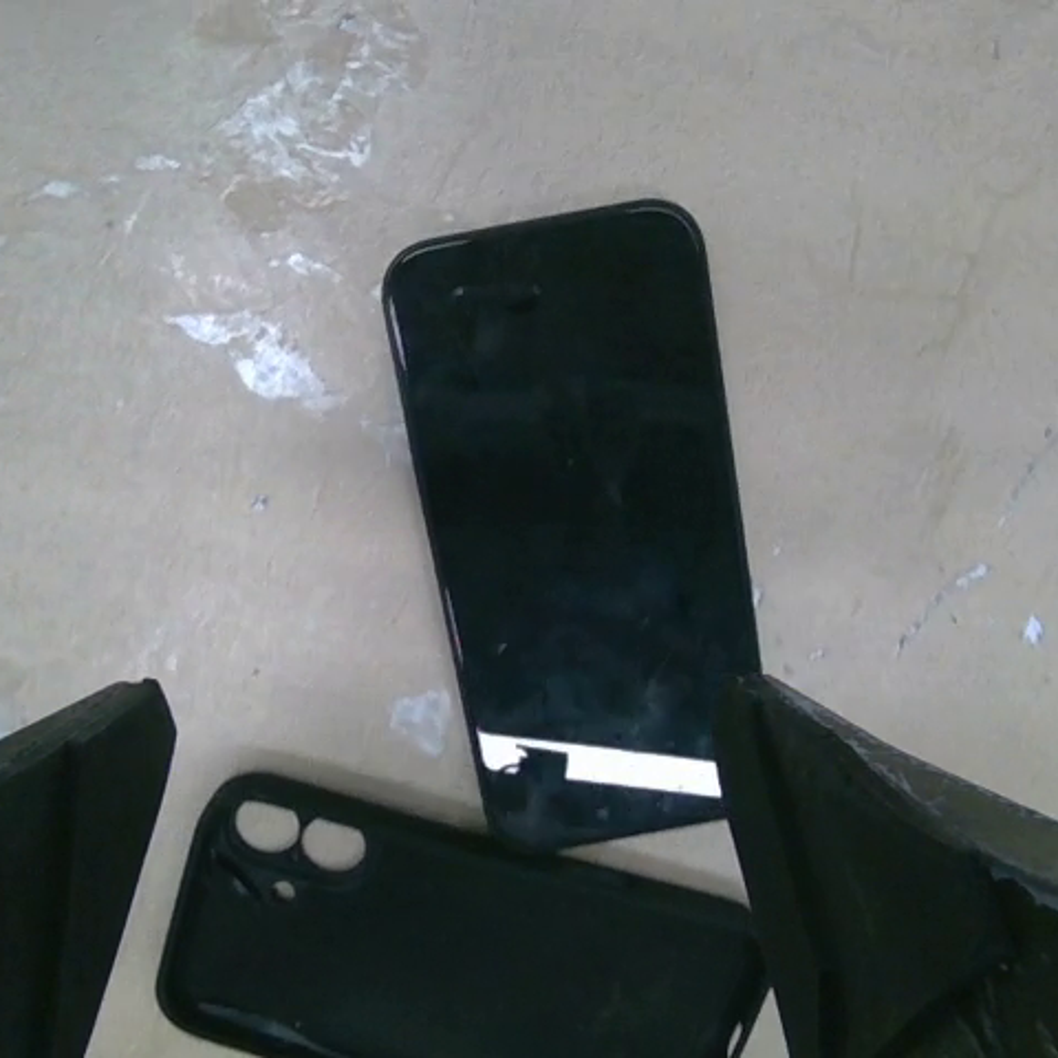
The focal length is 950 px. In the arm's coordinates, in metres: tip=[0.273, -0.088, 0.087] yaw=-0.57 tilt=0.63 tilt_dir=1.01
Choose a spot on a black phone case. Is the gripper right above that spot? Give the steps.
Black phone case: at (457, 948)
Spot straight below the gripper: (460, 583)
Error right in the picture ~ -0.002 m
Error up in the picture ~ -0.100 m
Picture right, in the arm's axes = (cos(yaw), sin(yaw)) = (cos(-0.57), sin(-0.57)) = (0.842, -0.540)
Picture up, in the arm's axes = (-sin(yaw), cos(yaw)) = (0.540, 0.842)
Move = error right * picture right + error up * picture up = -0.002 * (0.842, -0.540) + (-0.100) * (0.540, 0.842) = (-0.056, -0.083) m
New position = tip + move = (0.273, -0.088) + (-0.056, -0.083) = (0.217, -0.171) m
Length of the move = sqrt((-0.056)**2 + (-0.083)**2) = 0.100 m
Lined up (within 0.02 m)? 0.100 >= 0.02, so no
